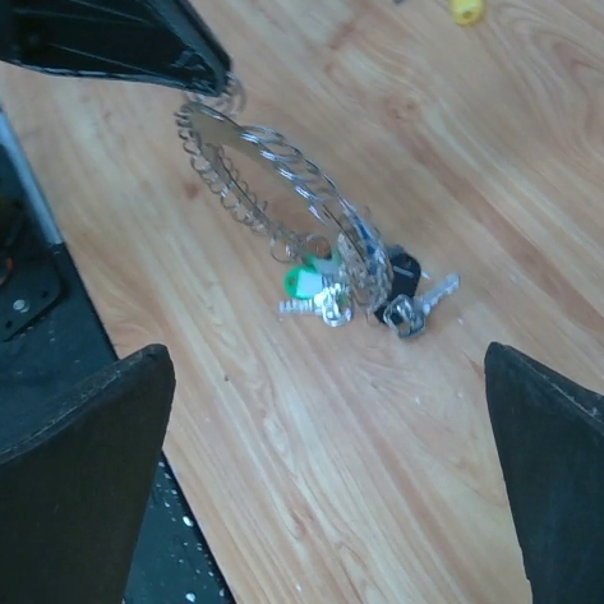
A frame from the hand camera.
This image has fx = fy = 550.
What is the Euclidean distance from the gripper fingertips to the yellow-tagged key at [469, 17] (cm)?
The gap from the gripper tips to the yellow-tagged key at [469, 17] is around 33.7 cm.
